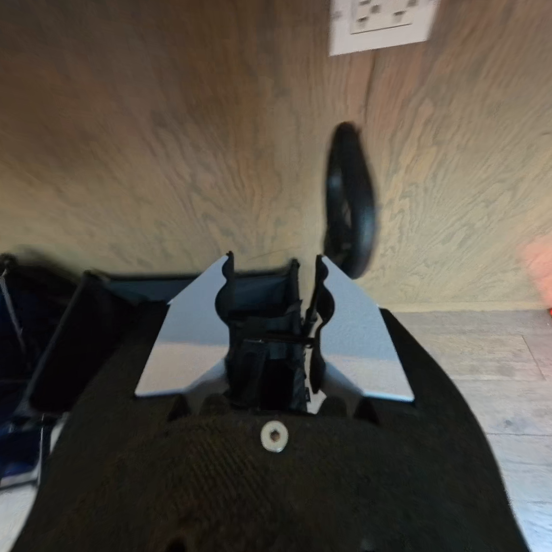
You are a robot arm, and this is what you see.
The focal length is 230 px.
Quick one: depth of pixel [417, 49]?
11.4 in
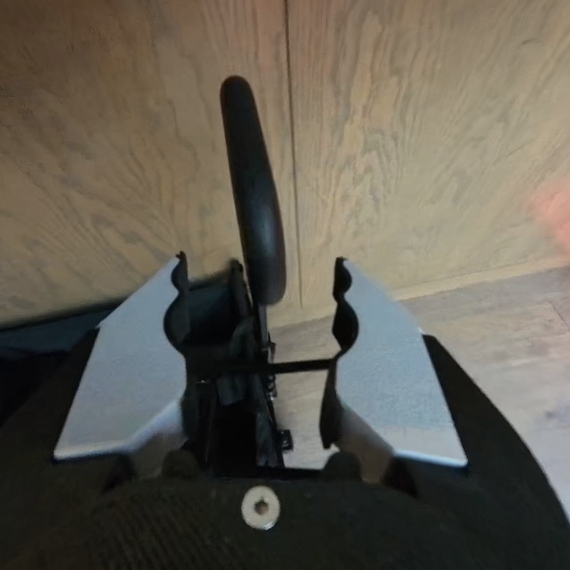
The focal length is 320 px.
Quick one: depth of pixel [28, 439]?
2.3 in
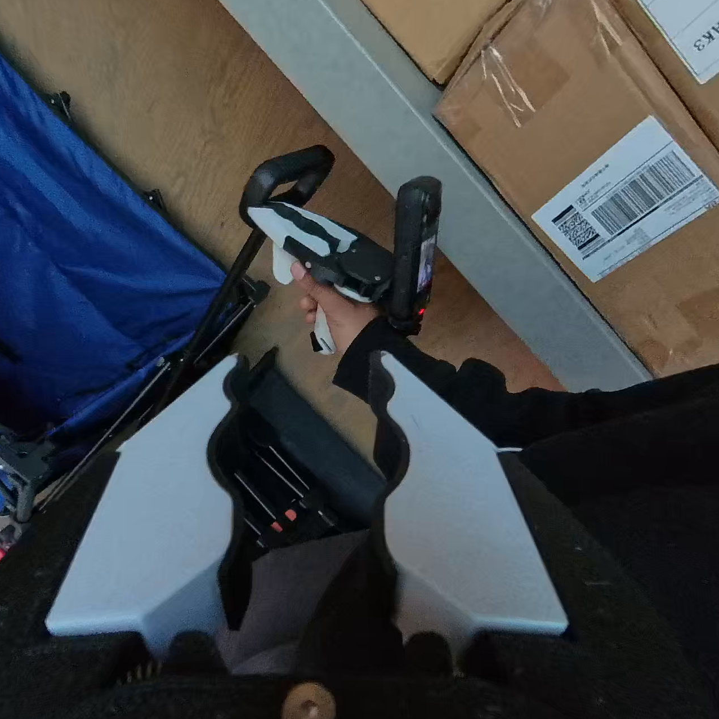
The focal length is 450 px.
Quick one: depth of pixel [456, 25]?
17.5 in
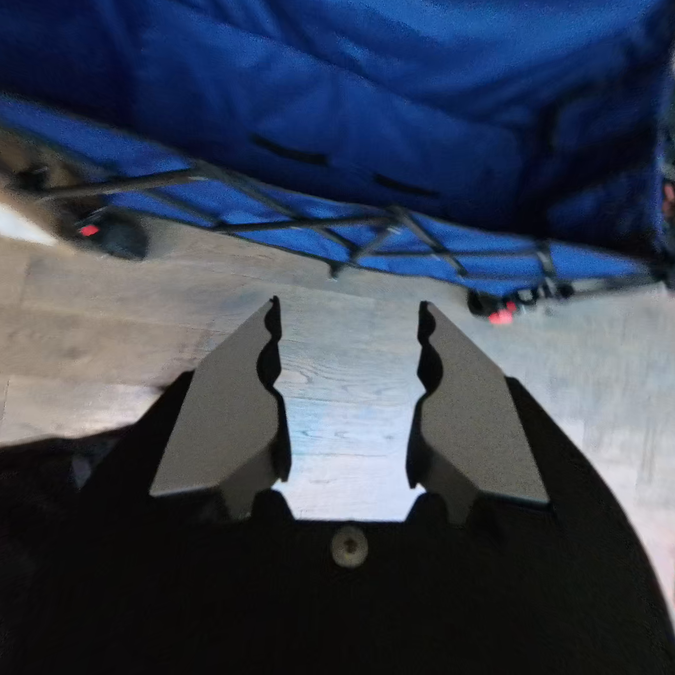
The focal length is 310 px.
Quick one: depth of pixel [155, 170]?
16.0 in
